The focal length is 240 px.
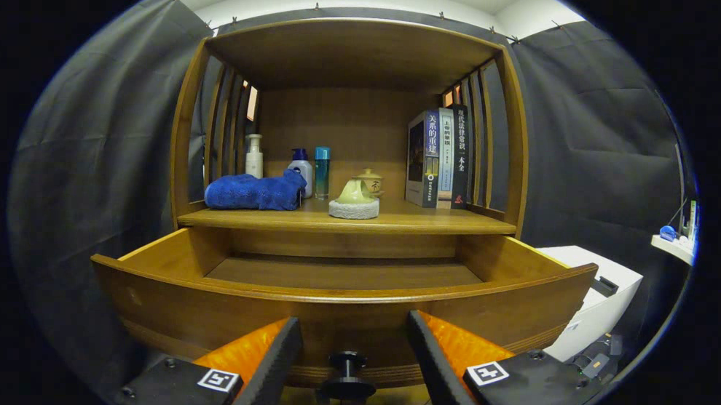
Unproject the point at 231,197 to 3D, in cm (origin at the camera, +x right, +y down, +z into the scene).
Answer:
(-22.5, -1.3, 36.9)

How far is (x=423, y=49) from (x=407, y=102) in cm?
26.9

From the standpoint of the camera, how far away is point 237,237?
1.557 ft

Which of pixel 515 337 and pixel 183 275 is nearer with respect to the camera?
pixel 515 337

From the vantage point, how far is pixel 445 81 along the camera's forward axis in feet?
1.74

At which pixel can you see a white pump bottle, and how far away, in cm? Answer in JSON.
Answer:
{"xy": [254, 156], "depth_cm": 57.3}

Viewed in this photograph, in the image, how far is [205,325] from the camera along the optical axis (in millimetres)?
130

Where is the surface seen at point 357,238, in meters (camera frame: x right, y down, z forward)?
(-0.005, 0.086, 0.488)

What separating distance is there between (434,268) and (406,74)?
1.791 feet

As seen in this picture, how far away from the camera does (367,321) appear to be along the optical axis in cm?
13.7

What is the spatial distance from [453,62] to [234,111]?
1.772 feet

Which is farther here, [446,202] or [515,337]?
[446,202]

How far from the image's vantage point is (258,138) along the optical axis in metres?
0.57

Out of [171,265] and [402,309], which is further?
[171,265]

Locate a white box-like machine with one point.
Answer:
[597, 302]

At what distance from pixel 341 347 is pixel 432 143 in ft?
1.52

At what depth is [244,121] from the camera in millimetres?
544

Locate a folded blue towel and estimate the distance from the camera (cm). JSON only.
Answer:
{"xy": [256, 191], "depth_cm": 38.0}

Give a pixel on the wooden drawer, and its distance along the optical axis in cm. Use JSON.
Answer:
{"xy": [345, 309], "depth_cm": 13.5}

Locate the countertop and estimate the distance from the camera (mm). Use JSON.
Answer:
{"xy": [432, 222], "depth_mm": 346}

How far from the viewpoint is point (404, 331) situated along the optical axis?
139 mm

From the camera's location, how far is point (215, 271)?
369 millimetres

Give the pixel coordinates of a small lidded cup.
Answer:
(371, 182)
